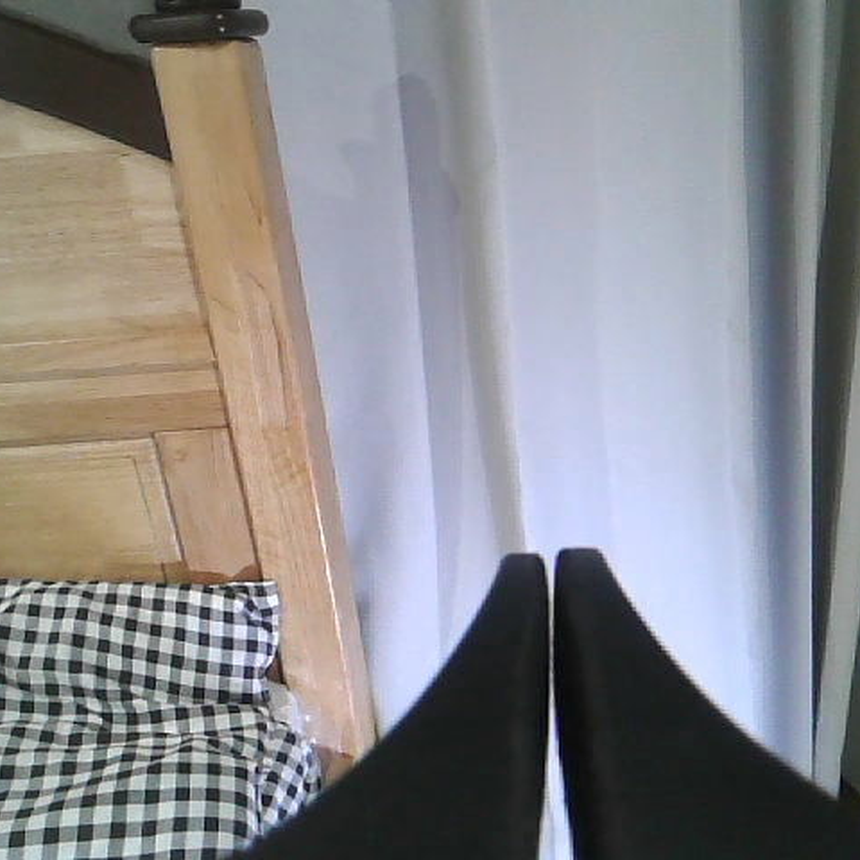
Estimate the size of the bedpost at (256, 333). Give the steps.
Real size ≈ 60.3 cm
Endpoints: (203, 41), (332, 750)
Size in the image = √((332 − 203)² + (750 − 41)²) = 721 px
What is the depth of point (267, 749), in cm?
70.1
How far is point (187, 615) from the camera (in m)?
0.74
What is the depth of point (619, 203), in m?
0.79
